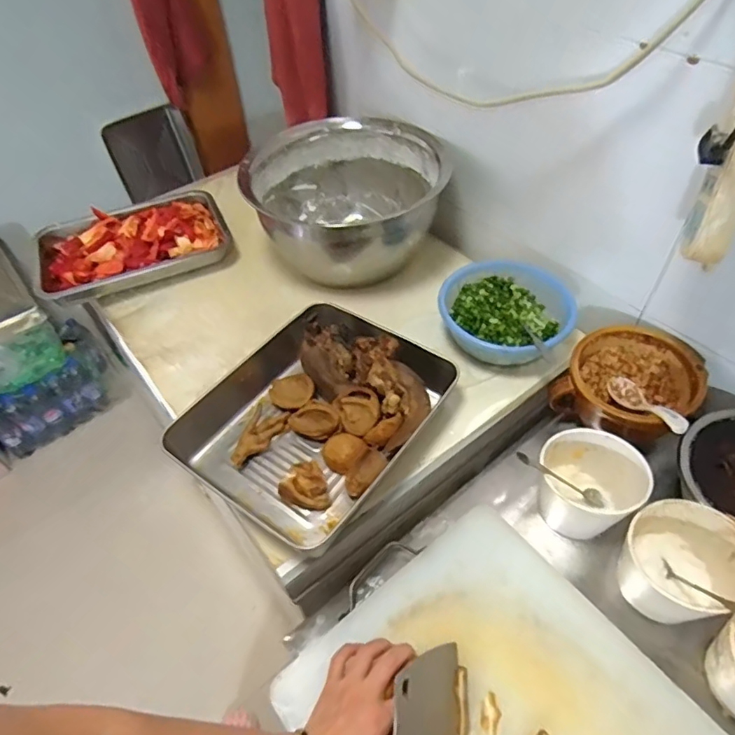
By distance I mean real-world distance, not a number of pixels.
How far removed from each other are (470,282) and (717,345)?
323mm

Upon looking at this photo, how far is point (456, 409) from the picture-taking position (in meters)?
0.679

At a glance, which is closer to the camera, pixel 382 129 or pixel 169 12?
pixel 382 129

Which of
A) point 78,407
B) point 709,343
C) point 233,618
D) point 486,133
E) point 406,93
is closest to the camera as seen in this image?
point 709,343

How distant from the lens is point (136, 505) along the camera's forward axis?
1704 millimetres

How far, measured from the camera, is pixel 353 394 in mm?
674

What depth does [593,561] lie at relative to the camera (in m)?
0.633

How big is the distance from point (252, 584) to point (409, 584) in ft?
2.787

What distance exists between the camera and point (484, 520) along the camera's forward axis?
2.008 feet

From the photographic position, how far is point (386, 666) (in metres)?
0.488

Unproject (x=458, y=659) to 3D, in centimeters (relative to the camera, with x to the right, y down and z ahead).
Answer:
(9.1, 29.3, 53.1)

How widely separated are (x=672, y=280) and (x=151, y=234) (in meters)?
0.768

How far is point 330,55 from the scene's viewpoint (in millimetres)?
919

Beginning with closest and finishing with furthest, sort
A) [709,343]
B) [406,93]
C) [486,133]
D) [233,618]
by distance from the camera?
[709,343] < [486,133] < [406,93] < [233,618]

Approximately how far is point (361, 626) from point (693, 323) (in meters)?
0.537

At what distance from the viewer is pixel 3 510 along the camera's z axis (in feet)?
5.017

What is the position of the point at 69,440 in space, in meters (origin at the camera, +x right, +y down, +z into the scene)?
(-0.916, 0.225, 1.623)

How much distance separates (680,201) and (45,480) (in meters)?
1.739

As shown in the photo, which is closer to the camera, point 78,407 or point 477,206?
point 477,206

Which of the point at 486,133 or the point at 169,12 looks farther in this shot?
the point at 169,12

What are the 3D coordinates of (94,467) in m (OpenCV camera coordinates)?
(-0.857, 0.313, 1.659)

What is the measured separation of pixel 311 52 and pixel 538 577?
89.7 centimetres

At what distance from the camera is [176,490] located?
5.541ft
